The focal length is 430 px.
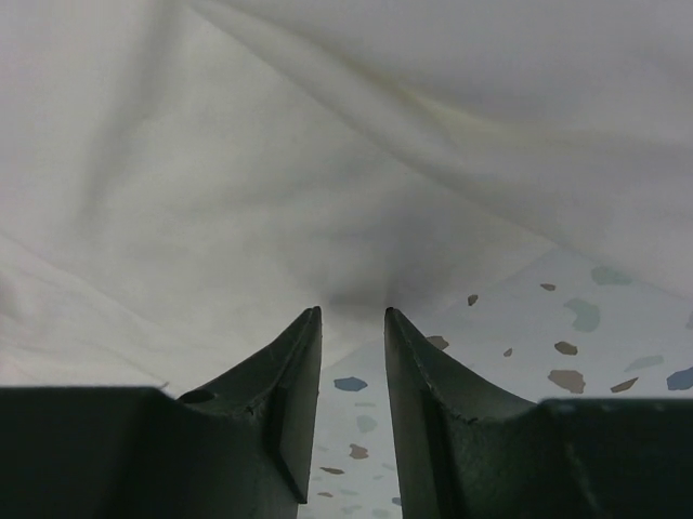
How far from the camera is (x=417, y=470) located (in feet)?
0.24

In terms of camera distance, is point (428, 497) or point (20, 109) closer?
point (428, 497)

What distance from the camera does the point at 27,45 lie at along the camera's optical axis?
0.11m

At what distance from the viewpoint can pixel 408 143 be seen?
11.4 centimetres

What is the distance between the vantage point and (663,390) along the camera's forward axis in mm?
172

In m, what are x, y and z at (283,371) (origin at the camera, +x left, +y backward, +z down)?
(0.015, -0.088, 0.022)

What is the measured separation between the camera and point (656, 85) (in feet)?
0.32

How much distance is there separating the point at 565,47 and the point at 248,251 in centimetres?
11.0

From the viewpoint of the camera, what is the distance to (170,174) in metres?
0.13

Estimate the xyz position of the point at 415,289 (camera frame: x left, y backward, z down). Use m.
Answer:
(-0.021, -0.151, 0.008)

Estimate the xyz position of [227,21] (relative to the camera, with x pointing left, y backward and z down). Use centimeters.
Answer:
(3.0, -9.9, -5.8)

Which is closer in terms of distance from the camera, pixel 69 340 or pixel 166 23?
pixel 166 23

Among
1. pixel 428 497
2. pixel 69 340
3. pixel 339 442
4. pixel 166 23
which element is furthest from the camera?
pixel 339 442

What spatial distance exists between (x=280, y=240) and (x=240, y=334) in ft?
0.20

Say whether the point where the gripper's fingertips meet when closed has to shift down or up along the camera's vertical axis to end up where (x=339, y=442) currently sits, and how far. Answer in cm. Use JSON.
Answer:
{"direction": "down", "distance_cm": 8.4}

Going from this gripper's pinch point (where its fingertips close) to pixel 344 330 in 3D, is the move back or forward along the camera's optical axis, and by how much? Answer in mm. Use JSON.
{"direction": "forward", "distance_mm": 23}

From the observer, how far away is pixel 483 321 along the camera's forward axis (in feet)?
0.52

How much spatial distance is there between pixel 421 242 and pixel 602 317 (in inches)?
2.82

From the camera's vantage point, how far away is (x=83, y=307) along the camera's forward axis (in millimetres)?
186

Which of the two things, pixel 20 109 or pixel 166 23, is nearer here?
pixel 166 23

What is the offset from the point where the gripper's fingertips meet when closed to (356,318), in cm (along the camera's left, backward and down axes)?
(-0.2, -1.7, 0.2)

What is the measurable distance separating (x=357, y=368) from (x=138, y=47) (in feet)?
0.47

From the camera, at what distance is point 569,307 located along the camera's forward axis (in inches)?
5.81

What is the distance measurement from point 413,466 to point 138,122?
0.12 metres

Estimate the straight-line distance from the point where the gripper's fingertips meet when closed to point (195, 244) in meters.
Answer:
0.06

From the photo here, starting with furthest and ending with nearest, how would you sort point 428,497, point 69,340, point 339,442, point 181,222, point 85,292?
point 339,442, point 69,340, point 85,292, point 181,222, point 428,497
